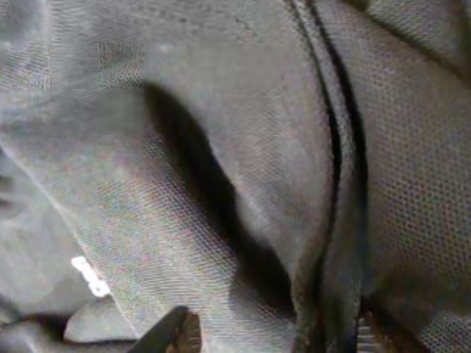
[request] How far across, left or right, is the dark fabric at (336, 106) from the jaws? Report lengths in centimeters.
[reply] 1 right
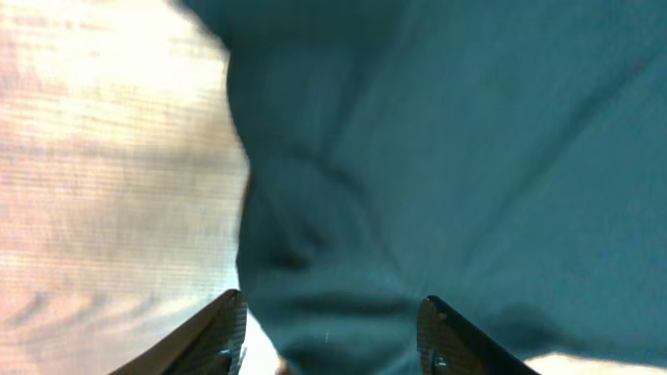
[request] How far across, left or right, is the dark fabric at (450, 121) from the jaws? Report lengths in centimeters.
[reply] 6 right
